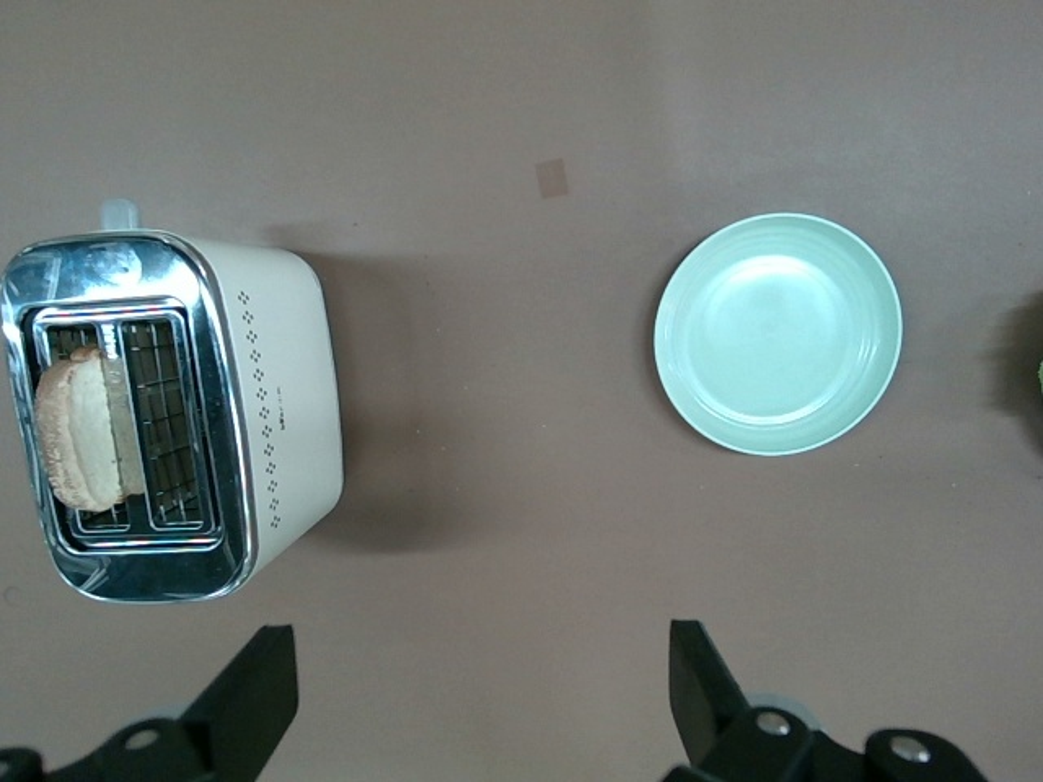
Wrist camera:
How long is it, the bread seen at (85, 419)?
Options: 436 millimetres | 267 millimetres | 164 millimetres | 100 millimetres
100 millimetres
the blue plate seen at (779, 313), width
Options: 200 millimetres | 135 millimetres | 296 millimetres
200 millimetres
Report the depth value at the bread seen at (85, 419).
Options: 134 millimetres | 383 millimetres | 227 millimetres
383 millimetres
